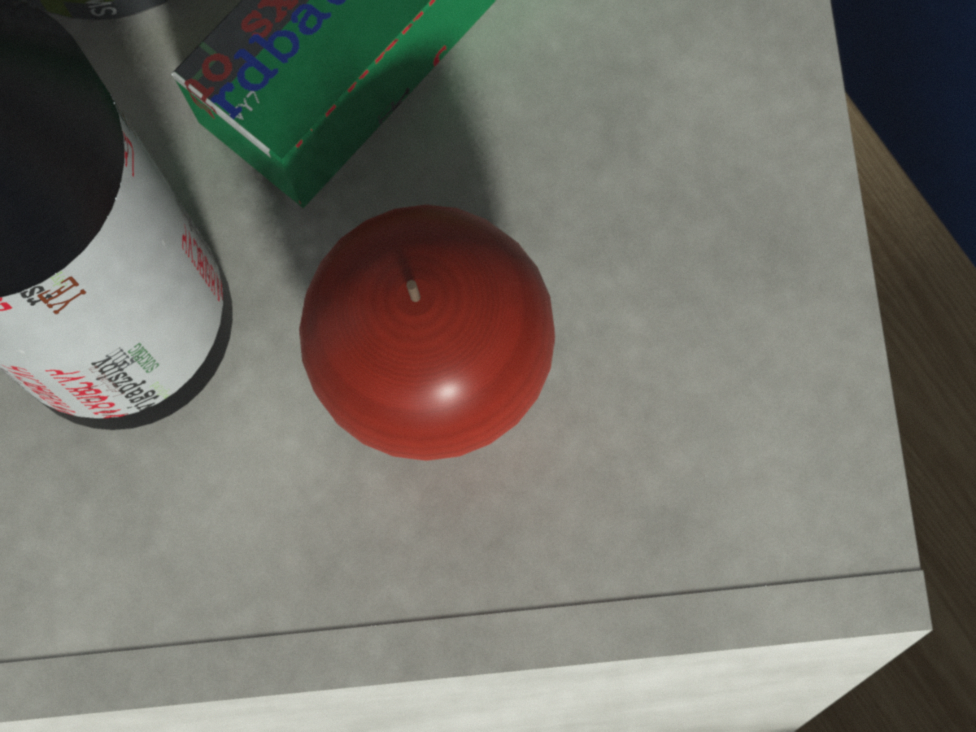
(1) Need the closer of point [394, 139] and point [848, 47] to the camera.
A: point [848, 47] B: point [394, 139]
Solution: B
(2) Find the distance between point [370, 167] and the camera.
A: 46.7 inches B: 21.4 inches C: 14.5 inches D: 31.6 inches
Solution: B
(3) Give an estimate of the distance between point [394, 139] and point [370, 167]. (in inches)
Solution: 0.5 inches
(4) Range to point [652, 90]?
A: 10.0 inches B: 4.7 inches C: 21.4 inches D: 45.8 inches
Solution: C
